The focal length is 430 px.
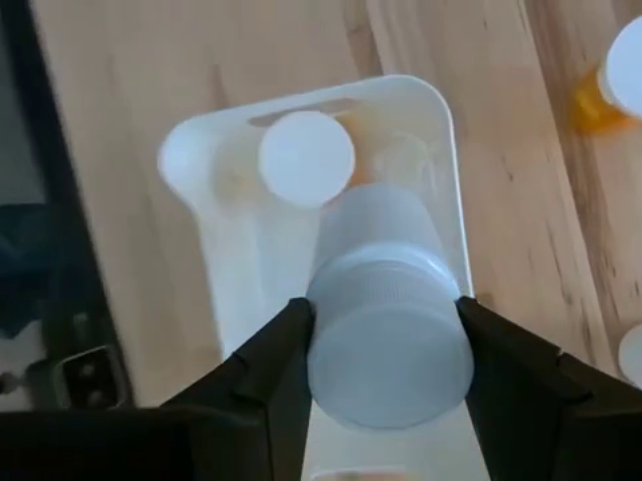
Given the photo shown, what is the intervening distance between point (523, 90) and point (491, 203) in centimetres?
6.9

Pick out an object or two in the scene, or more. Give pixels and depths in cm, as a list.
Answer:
- whitish pill bottle (384, 328): 8.7 cm

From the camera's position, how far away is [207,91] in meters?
0.293

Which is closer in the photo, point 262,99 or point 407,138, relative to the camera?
point 407,138

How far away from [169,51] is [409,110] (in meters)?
0.168

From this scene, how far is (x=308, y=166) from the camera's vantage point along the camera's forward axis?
0.669ft

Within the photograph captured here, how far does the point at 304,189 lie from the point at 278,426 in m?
0.147

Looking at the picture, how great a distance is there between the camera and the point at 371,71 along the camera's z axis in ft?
0.874

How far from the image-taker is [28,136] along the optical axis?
328mm

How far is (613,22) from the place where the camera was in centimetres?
23.2

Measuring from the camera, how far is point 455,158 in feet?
0.840

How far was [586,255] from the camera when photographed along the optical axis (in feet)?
0.792

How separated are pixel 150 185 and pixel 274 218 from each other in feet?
0.309

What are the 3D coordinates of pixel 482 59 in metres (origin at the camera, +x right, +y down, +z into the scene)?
(0.096, -0.107, 0.250)

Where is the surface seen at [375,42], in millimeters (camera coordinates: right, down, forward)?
(34, -123, 265)

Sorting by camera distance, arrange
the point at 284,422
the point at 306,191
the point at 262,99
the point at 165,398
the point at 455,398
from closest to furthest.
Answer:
the point at 284,422, the point at 455,398, the point at 306,191, the point at 262,99, the point at 165,398

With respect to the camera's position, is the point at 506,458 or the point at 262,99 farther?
the point at 262,99

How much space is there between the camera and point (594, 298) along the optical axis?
0.241 metres
